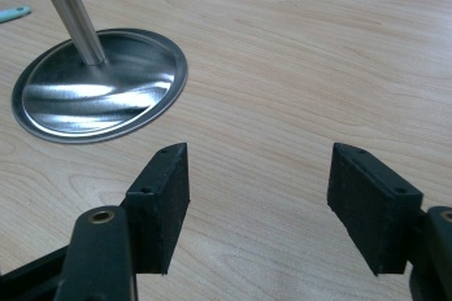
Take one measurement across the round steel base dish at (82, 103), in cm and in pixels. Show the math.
True size ≈ 14.4 cm
Edge pixels: (13, 111), (186, 61)
Apparent size = sqrt((186 - 13)^2 + (111 - 61)^2) = 180 px
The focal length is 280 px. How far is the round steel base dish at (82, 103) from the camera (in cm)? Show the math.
Depth = focal length * true size / apparent size = 280 * 14.4 / 180 = 22.4 cm
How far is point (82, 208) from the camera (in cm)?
17.5
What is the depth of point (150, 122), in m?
0.217
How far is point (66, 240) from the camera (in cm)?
16.4
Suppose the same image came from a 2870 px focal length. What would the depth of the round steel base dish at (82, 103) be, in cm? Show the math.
Depth = focal length * true size / apparent size = 2870 * 14.4 / 180 = 229.6 cm
